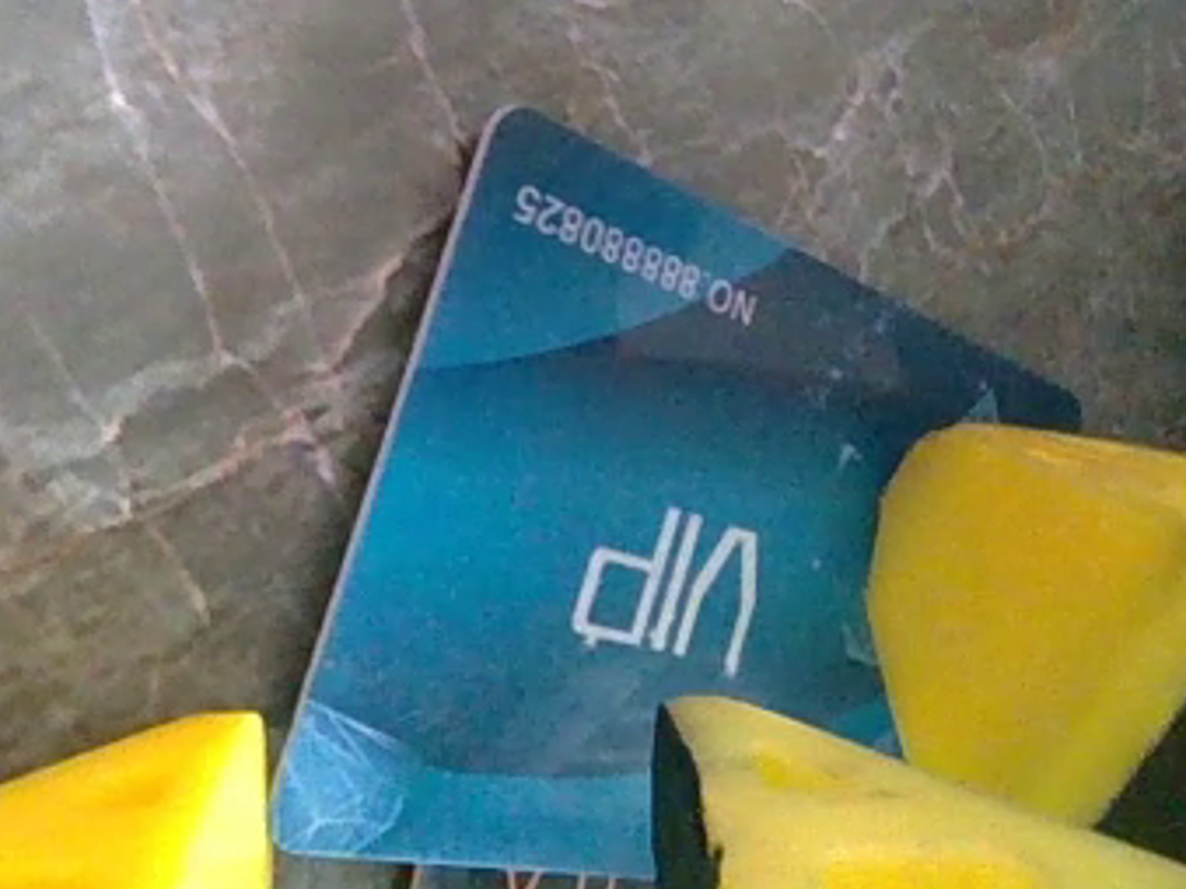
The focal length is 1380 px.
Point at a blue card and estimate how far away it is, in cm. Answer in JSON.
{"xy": [589, 544], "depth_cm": 10.8}
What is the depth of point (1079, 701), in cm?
9.5
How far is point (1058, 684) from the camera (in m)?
0.097
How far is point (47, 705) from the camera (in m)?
0.086
